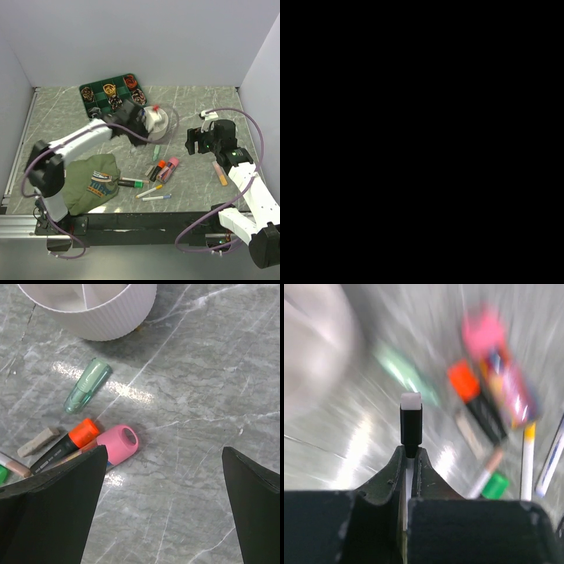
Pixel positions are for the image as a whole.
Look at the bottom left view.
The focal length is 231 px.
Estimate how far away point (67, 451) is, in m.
0.30
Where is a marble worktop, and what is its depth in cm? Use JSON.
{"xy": [243, 371], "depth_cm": 30.4}
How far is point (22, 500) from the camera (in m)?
0.07
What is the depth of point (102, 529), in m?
0.30
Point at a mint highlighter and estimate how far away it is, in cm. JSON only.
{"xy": [86, 385], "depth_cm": 30.5}
